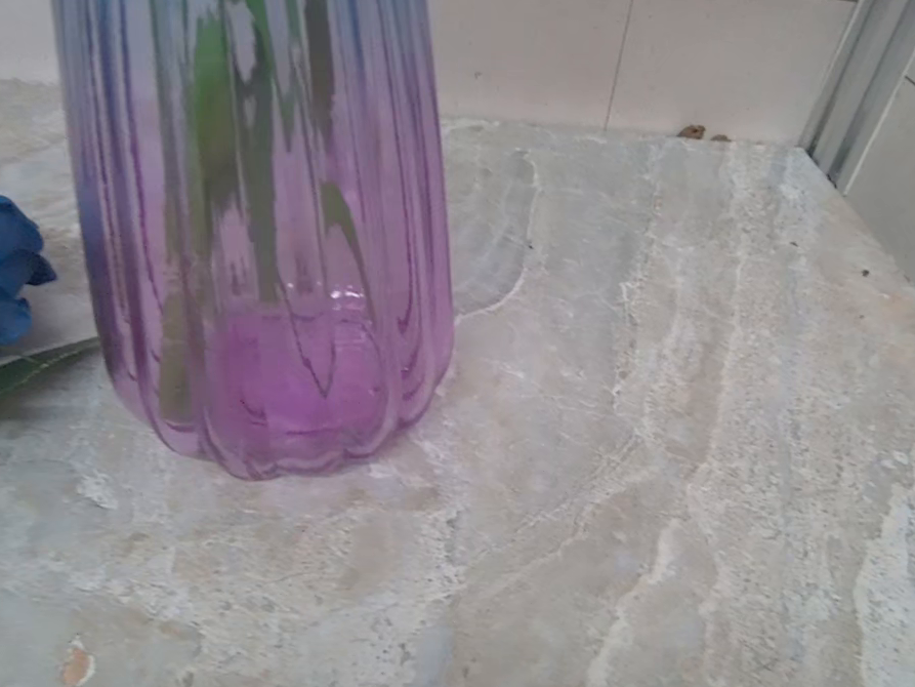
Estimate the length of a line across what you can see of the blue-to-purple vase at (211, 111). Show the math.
Actual size ≈ 8.6 cm
Edge pixels: (66, 127), (433, 89)
Size in pixels = √((433 - 66)² + (127 - 89)²) = 369 px
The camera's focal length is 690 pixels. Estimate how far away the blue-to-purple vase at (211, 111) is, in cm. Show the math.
Distance from the camera = focal length × actual size / size in pixels = 690 × 8.6 / 369 = 16.1 cm
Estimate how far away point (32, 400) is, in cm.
22.3
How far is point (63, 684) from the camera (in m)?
0.167
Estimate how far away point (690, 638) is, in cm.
20.0
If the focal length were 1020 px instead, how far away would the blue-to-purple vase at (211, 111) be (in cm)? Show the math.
Distance from the camera = focal length × actual size / size in pixels = 1020 × 8.6 / 369 = 23.8 cm
